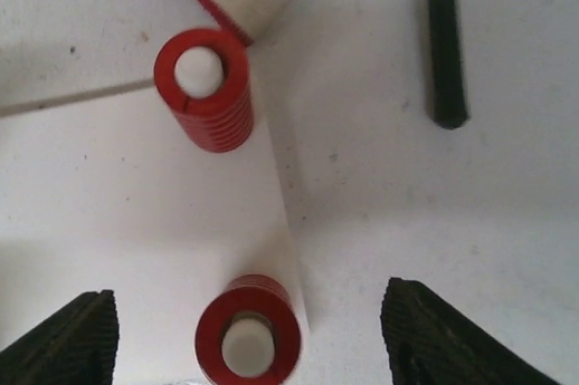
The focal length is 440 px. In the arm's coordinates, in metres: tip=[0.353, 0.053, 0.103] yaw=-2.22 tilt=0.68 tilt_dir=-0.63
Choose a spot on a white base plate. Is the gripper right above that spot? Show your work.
White base plate: pixel (94, 196)
Spot straight below the gripper: (246, 294)
Gap right in the picture ≈ -0.067 m
Gap up in the picture ≈ 0.035 m
Picture right, in the arm's axes = (cos(yaw), sin(yaw)) = (cos(-2.22), sin(-2.22)) = (-0.605, -0.797)
Picture up, in the arm's axes = (-sin(yaw), cos(yaw)) = (0.797, -0.605)
Move = gap right * picture right + gap up * picture up = -0.067 * (-0.605, -0.797) + 0.035 * (0.797, -0.605) = (0.068, 0.032) m
Target = tip + move = (0.353, 0.053) + (0.068, 0.032) = (0.421, 0.085) m
Length of the move = sqrt(0.068^2 + 0.032^2) = 0.075 m
Lined up (within 0.02 m)? 0.075 >= 0.02, so no
